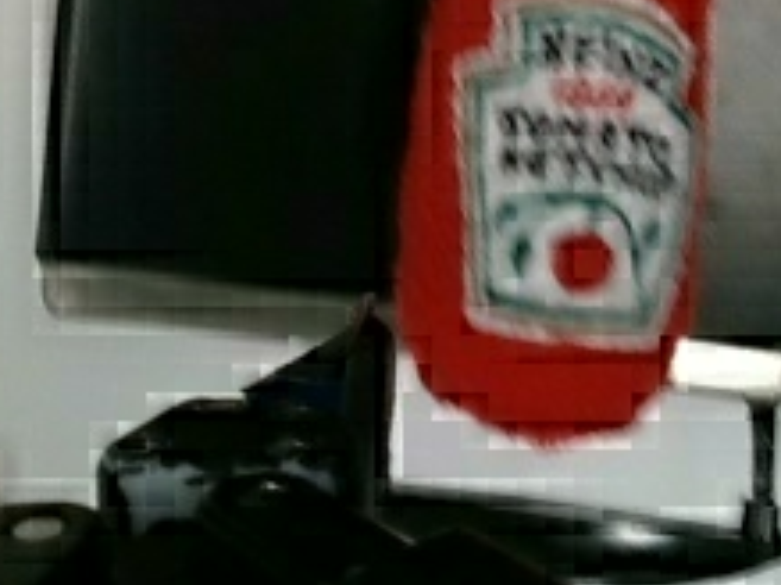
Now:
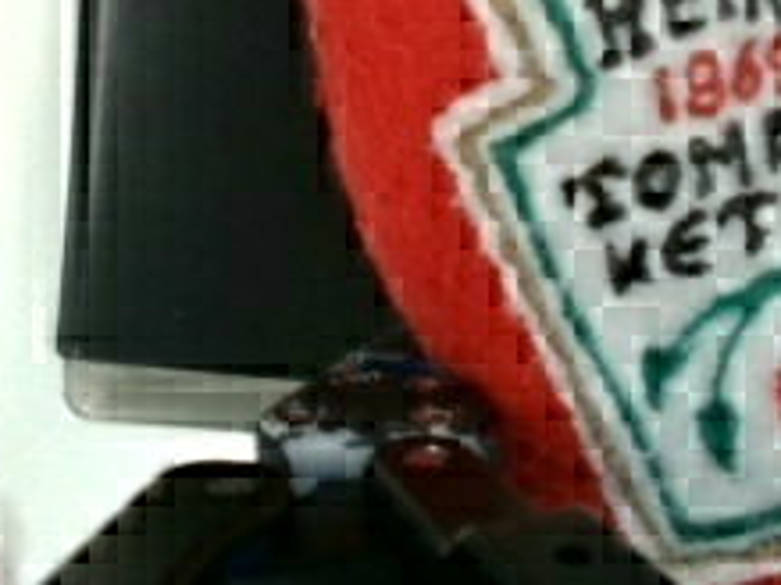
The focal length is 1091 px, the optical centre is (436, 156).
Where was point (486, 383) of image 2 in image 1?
moved
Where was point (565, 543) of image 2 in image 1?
on the gripper
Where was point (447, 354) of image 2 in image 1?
moved
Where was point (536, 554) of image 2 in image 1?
on the gripper
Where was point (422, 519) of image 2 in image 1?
on the gripper
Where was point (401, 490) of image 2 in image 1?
on the gripper
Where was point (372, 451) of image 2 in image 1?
on the gripper
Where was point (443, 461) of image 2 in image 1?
on the gripper
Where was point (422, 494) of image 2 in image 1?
on the gripper
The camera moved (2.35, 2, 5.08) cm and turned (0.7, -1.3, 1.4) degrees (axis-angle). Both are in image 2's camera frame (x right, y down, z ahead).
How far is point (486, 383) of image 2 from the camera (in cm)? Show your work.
Match in image 1: it moved, so can't triangulate
Depth ≈ 12.3 cm
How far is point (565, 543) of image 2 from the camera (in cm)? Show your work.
Match in image 1: it moves with the camera, so can't triangulate
Depth ≈ 8.5 cm
